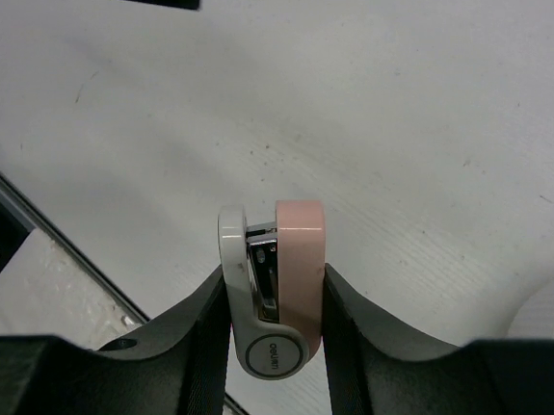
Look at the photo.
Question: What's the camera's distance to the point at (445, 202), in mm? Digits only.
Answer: 303

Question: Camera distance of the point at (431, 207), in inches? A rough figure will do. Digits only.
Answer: 12

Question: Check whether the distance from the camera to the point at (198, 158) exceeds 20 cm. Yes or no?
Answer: yes

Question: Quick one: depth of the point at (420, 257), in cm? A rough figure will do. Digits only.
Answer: 30

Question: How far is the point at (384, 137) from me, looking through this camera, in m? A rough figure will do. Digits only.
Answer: 0.33

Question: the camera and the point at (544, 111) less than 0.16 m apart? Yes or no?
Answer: no

